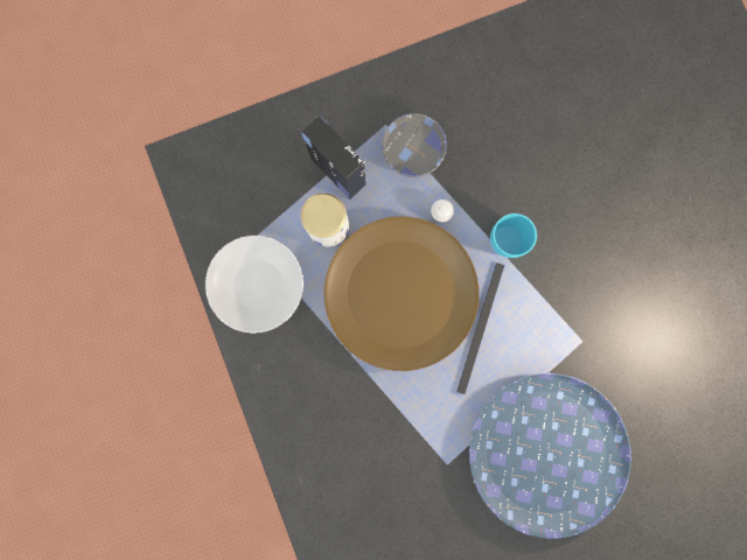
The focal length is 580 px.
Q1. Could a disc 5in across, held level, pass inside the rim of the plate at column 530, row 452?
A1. yes

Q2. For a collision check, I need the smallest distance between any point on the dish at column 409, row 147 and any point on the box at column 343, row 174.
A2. 2in

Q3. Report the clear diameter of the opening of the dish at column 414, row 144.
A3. 4in

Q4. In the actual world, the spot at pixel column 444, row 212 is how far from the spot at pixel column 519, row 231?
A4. 6in

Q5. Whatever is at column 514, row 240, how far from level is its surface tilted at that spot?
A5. 1 degree

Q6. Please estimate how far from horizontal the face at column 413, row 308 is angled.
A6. 0 degrees

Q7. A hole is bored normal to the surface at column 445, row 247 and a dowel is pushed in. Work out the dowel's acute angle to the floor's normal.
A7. 27 degrees

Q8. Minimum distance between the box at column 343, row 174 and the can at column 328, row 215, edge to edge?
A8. 1in

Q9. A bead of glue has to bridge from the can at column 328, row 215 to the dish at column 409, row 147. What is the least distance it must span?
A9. 5in

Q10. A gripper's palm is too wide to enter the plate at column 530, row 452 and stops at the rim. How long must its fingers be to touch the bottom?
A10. 1in

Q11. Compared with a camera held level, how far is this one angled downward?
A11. 85 degrees

